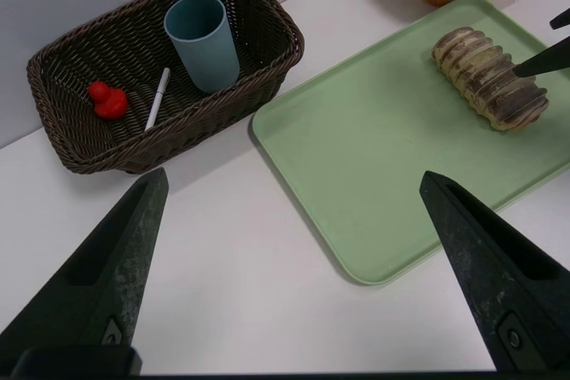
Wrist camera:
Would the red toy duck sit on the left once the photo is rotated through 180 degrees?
no

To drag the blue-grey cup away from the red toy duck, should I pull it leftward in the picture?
no

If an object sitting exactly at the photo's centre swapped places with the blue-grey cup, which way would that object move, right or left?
left

